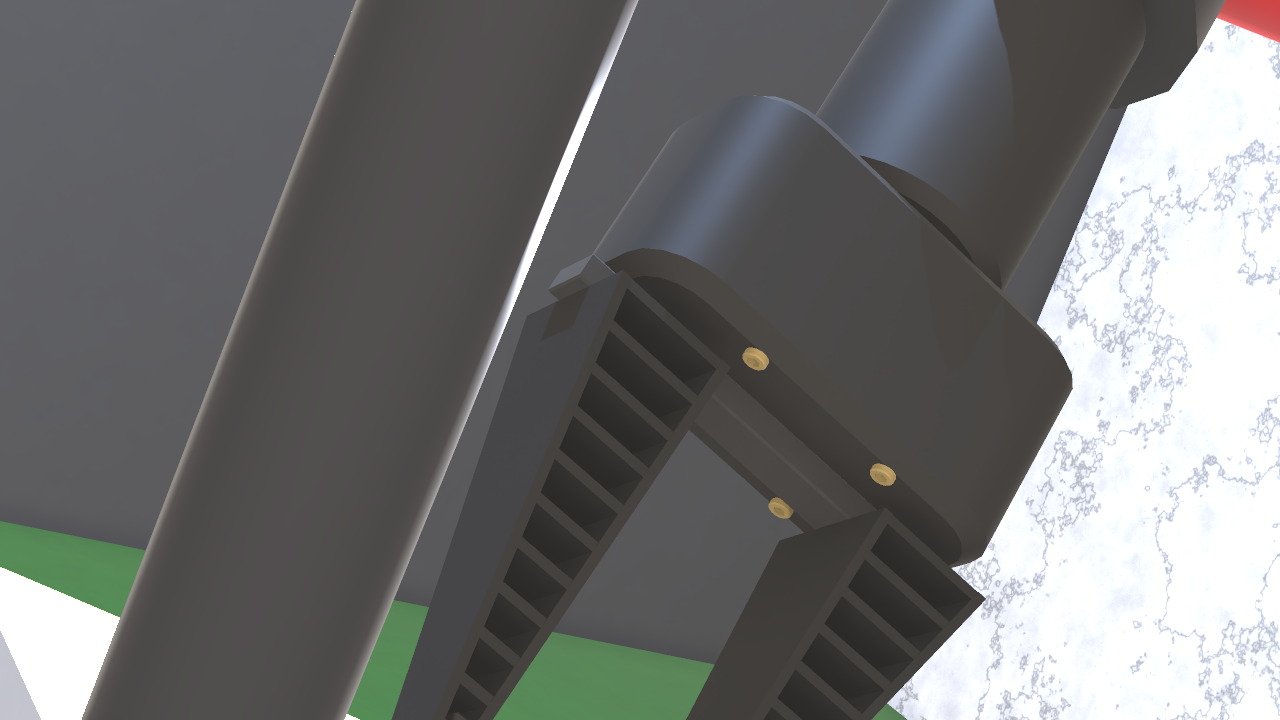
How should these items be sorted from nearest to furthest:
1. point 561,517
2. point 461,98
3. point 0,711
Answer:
point 561,517 < point 461,98 < point 0,711

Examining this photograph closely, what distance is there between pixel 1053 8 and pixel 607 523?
149 mm

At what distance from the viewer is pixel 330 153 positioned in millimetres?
847

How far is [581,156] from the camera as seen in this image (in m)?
4.124

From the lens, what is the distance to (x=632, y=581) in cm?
440.7

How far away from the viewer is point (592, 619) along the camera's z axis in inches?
173.09

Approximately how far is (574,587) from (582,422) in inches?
1.17

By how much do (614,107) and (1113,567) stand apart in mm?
967

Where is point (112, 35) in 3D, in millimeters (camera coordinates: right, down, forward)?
(-637, -392, 3748)

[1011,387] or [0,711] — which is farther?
[0,711]

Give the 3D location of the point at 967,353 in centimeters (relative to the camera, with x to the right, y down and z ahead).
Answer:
(6.3, -0.1, 59.5)

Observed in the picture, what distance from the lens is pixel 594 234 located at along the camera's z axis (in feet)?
13.701

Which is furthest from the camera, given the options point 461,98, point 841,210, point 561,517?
point 461,98

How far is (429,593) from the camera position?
4248 mm

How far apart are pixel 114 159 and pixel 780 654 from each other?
331.5cm

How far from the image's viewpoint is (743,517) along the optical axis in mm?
4463

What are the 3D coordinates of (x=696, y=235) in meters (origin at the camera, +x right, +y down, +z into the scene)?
(0.010, -0.023, 0.572)

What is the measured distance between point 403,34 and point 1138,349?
366.4cm

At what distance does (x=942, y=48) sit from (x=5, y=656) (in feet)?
2.279

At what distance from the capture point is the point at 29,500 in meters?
3.909

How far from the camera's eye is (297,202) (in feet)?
2.810

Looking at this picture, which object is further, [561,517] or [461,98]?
[461,98]
